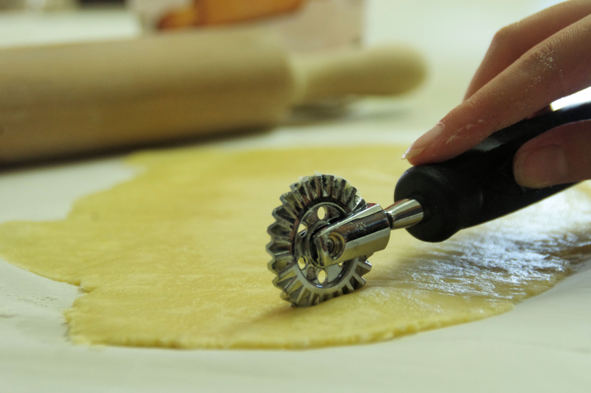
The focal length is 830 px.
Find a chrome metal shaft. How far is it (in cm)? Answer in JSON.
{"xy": [363, 231], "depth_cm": 22.0}
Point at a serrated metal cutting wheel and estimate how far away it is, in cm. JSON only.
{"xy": [298, 234], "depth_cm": 21.4}
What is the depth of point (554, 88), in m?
0.24
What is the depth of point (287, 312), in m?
0.22
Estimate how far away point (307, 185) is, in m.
0.21
